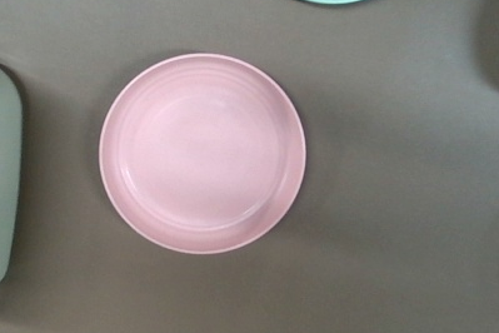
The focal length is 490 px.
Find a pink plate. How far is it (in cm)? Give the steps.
Location: (203, 140)
Endpoints: (100, 153), (304, 153)
Apparent size = 304 - 100 = 204 px
Physical size ≈ 19.8 cm
Distance from the camera = focal length * physical size / apparent size = 490 * 19.8 / 204 = 47.6 cm
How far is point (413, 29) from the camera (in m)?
0.446
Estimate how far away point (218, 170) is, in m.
0.494
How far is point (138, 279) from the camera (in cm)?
53.6
